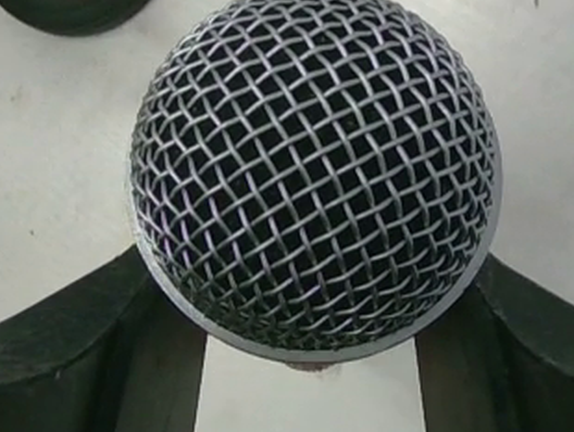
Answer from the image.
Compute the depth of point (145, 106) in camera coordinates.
10.2 centimeters, roughly.
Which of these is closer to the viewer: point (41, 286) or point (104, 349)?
That's point (104, 349).
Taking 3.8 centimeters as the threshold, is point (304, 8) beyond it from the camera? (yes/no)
Yes.
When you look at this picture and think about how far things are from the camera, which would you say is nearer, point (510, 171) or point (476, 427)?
Point (476, 427) is closest.
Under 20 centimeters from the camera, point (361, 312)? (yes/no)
Yes.
